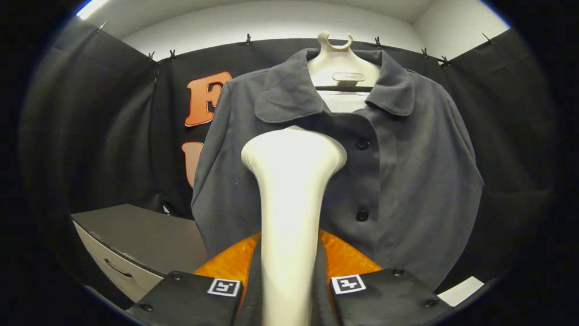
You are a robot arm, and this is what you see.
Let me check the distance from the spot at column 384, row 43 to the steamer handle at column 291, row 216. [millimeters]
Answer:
1483 mm
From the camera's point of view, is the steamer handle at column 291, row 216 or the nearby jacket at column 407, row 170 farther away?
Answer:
the nearby jacket
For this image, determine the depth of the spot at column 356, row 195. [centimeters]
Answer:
19.7 cm
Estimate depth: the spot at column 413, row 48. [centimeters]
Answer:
92.0 cm
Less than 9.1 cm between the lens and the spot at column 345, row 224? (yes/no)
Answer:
no
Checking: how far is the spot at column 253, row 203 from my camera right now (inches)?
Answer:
8.4 in
